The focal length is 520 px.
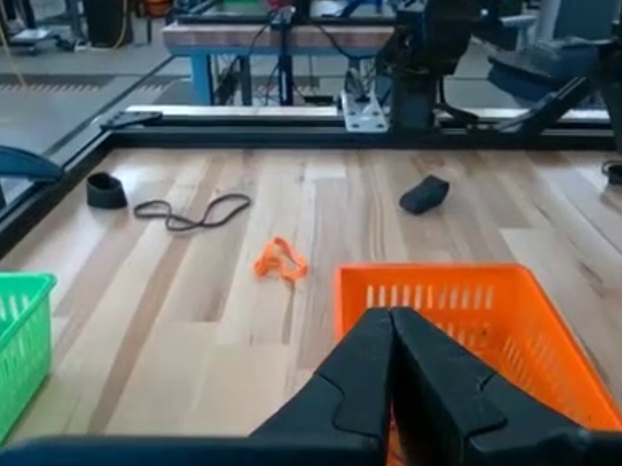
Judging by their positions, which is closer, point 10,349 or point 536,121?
point 10,349

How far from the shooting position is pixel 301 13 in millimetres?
1664

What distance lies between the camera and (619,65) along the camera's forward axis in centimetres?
38.5

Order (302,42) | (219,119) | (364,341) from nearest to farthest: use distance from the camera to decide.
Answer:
(364,341), (219,119), (302,42)

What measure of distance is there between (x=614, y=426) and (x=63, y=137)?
3.625 m

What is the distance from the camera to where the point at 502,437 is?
0.054m

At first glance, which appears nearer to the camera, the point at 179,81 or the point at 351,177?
the point at 351,177

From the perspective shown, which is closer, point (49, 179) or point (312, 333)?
point (312, 333)

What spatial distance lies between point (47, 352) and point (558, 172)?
1.698 ft

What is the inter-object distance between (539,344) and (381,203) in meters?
0.260

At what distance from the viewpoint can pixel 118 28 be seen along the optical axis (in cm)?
553.2

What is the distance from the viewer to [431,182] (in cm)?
50.0

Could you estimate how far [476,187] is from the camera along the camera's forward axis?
0.533 meters

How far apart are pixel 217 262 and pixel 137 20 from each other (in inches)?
246.60

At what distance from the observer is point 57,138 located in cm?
332.4

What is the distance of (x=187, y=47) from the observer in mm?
1625

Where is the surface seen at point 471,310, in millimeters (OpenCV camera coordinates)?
(95, 46, 301)

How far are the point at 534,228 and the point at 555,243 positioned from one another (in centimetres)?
2.8

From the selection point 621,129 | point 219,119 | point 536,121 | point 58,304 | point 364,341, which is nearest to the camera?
point 364,341

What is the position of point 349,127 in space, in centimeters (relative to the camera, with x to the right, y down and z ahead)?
(4.8, -12.9, 64.3)

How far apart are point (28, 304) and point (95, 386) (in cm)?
5.8

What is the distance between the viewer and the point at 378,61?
642 mm

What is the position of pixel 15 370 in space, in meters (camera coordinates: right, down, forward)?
(-0.145, 0.068, 0.264)
